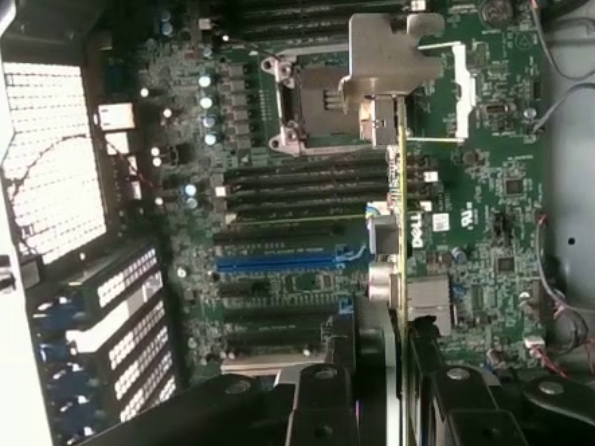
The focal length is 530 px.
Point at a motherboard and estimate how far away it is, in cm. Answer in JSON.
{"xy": [304, 200], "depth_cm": 38.7}
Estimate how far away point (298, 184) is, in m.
0.39
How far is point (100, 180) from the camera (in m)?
0.36
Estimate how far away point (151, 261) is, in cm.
38.1
